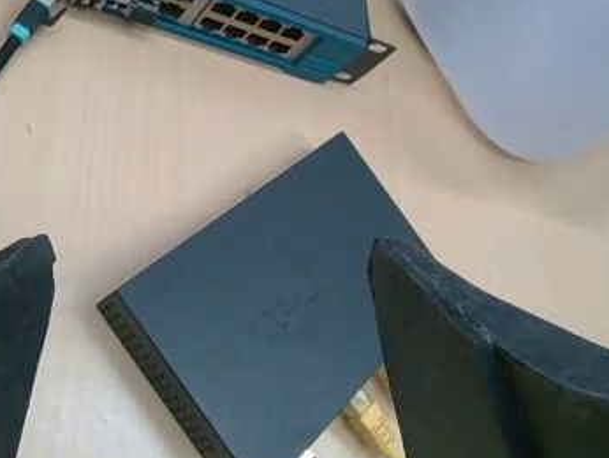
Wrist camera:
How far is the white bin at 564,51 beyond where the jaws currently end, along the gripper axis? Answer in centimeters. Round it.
The white bin is 21 cm ahead.

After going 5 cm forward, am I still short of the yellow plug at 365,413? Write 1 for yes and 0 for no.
0

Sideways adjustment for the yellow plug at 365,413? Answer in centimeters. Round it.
About 6 cm right, I think.

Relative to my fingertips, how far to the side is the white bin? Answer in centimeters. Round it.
My estimate is 19 cm right.

